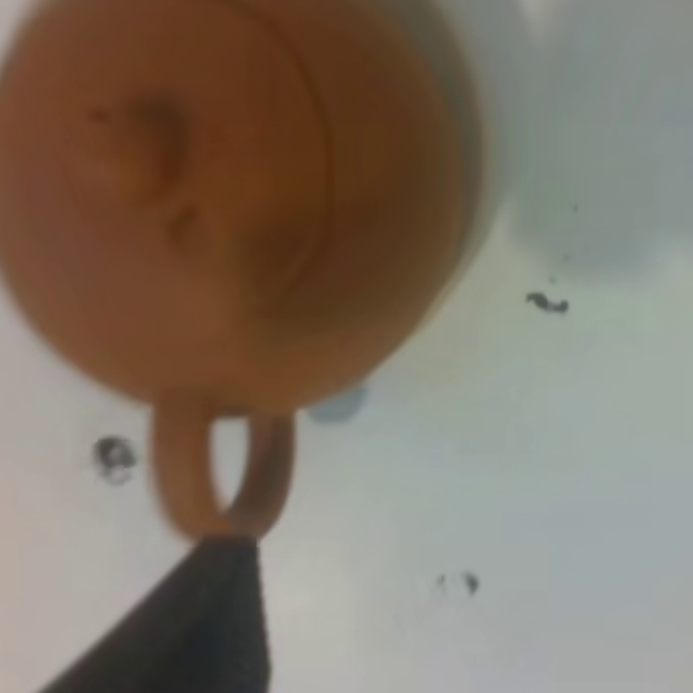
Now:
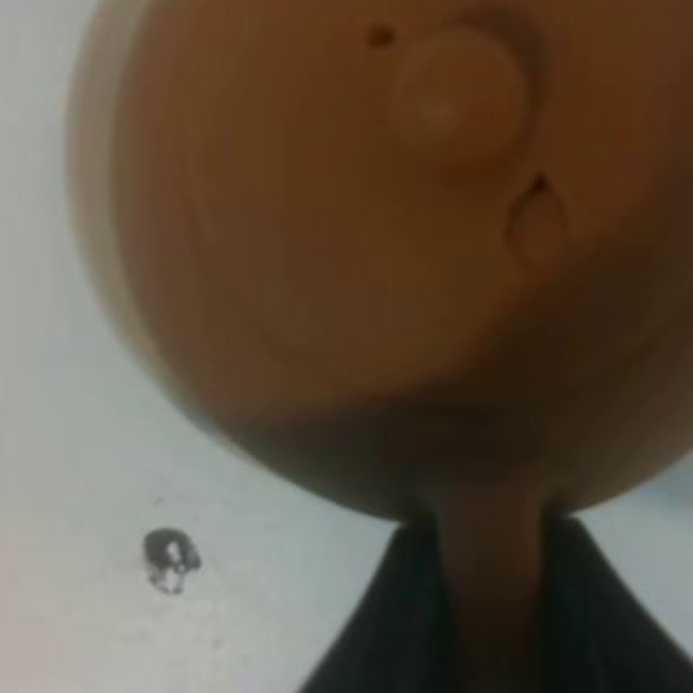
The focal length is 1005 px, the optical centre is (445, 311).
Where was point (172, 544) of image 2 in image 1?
[115, 449]
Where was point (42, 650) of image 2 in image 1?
[25, 531]
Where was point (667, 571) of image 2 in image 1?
[475, 450]
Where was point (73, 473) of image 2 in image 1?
[35, 400]
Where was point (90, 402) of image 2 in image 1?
[42, 348]
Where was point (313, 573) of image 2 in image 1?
[214, 465]
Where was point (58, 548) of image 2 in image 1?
[30, 455]
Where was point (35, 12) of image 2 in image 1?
out of view
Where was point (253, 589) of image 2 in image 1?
hidden
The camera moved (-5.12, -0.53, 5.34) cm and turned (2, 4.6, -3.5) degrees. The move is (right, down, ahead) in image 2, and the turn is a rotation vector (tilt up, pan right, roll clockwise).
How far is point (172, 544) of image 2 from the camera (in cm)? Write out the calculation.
In image 1: (115, 449)
Lens distortion: small
Corrected for the turn = (115, 449) rotated by (-2, -4.6, 3.5) degrees = (12, 466)
Parallax in x = 12 - 172 = -160 px
Pixels from centre = 12 - 445 = -433 px
Depth = (focal length · move right - pixels from centre · move ahead) / parallax = (1005 · (-5.12) - (-433) · 5.34) / (-160) = (-5145.6 - (-2312.22)) / (-160) = -2833.38 / (-160) = 17.7 cm
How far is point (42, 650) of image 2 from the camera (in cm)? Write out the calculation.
In image 1: (25, 531)
Lens distortion: small
Corrected for the turn = (25, 531) rotated by (-2, -4.6, 3.5) degrees = (-92, 547)
Parallax in x = -92 - 42 = -134 px
Pixels from centre = -92 - 445 = -537 px
Depth = (focal length · move right - pixels from centre · move ahead) / parallax = (1005 · (-5.12) - (-537) · 5.34) / (-134) = (-5145.6 - (-2867.58)) / (-134) = -2278.02 / (-134) = 17.0 cm
